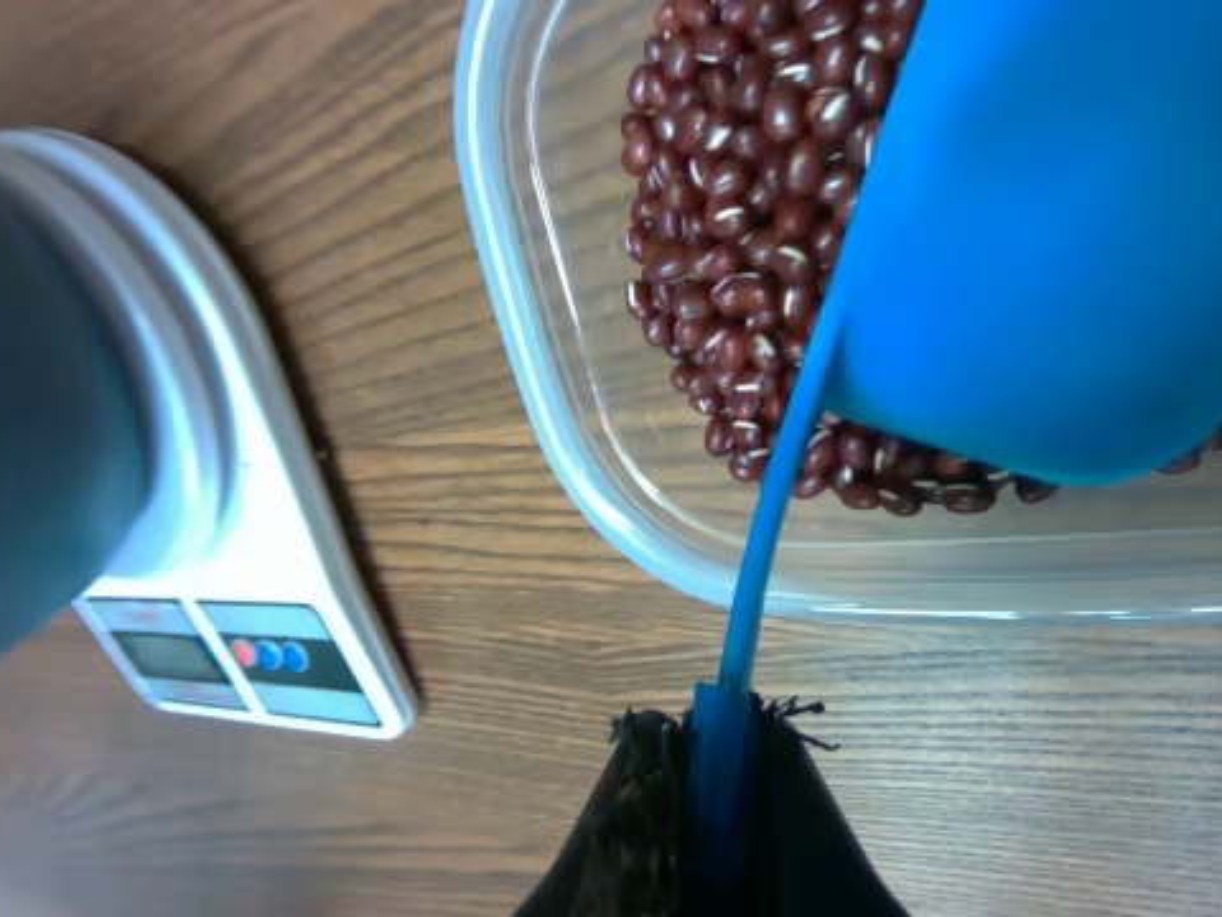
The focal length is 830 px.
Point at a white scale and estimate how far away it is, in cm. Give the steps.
Position in the image: (230, 615)
Edges: (33, 131), (274, 723)
Size in the image = √((274 - 33)² + (723 - 131)²) = 639 px
True size ≈ 21.5 cm
Depth = focal length · true size / size in the image = 830 · 21.5 / 639 = 27.9 cm
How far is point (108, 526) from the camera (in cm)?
22.9
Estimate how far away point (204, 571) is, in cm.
28.6
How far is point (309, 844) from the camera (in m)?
0.373
